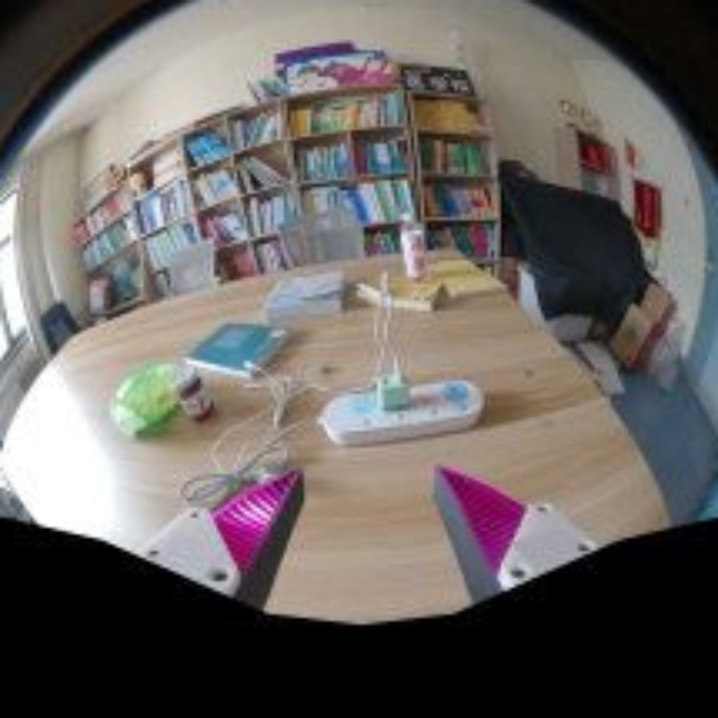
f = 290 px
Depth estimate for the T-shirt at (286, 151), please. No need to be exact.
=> no T-shirt visible
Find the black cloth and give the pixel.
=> (572, 248)
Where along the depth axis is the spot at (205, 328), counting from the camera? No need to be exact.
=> approximately 80 cm
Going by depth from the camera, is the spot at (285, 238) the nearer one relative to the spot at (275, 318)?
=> no
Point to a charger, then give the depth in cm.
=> (395, 385), 38 cm
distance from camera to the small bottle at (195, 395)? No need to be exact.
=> approximately 44 cm
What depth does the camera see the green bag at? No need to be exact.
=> approximately 46 cm
